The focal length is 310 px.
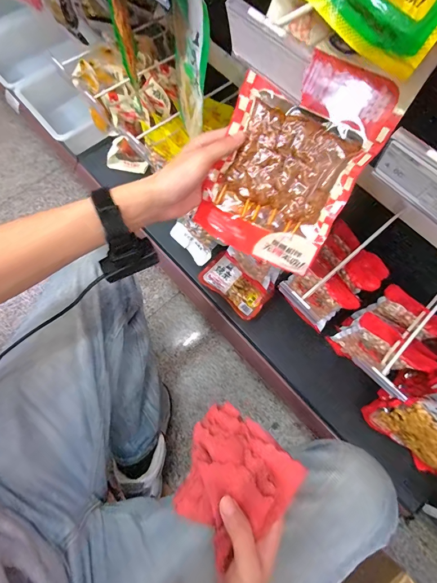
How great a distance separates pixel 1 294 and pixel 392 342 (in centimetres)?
53.5

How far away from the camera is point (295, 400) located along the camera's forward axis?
2.606 feet

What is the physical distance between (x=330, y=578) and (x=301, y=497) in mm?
78

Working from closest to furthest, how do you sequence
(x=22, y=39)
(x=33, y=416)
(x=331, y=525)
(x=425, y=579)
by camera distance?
(x=331, y=525) → (x=33, y=416) → (x=425, y=579) → (x=22, y=39)

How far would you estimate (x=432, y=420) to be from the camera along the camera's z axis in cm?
53.6

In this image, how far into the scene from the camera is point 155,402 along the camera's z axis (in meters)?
0.632

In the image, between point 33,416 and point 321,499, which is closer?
point 321,499

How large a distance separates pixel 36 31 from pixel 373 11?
4.080 ft

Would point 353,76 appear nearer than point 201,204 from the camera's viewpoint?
Yes

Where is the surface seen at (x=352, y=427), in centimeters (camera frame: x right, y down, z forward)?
(30.1, 30.4, 70.1)

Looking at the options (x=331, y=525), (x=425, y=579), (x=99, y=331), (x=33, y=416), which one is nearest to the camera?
(x=331, y=525)

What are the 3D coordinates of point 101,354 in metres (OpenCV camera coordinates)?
(-0.182, 0.098, 0.486)

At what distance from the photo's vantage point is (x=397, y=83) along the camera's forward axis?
0.978 ft

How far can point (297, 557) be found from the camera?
1.093 feet

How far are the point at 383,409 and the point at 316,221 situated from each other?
47.4 cm

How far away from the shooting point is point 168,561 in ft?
1.216

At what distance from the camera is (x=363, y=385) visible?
70.1 centimetres

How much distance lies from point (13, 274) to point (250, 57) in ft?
0.968

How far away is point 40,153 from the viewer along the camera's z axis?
3.469ft

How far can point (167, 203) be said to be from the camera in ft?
1.166

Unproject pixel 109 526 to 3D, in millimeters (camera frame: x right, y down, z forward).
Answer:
(-141, 304, 405)

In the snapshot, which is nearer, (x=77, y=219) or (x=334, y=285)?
(x=77, y=219)

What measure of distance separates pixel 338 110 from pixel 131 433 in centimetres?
59.4
